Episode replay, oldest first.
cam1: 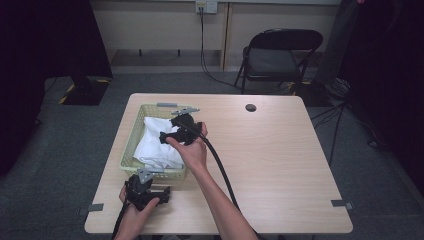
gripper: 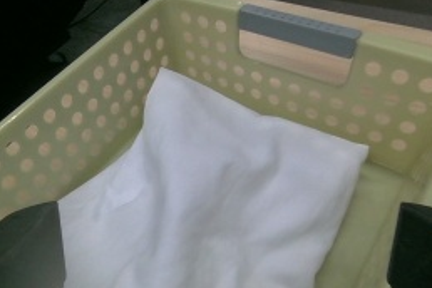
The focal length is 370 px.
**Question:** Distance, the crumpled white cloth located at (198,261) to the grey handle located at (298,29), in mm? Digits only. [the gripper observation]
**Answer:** 154

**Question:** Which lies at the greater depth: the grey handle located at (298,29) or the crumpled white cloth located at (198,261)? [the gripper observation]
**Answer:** grey handle

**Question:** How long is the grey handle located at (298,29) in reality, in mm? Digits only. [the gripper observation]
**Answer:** 78

